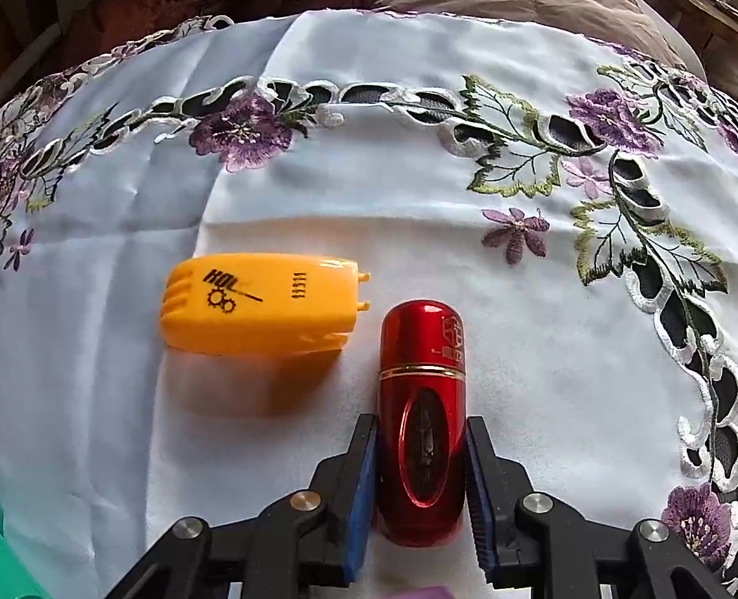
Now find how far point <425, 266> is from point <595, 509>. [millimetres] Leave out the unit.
108
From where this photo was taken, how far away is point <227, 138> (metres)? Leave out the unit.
0.179
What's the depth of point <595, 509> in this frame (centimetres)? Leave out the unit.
10.1
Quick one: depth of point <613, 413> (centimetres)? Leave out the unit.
11.6
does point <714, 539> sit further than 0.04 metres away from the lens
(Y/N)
Y
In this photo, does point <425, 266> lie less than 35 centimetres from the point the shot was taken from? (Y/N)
Y
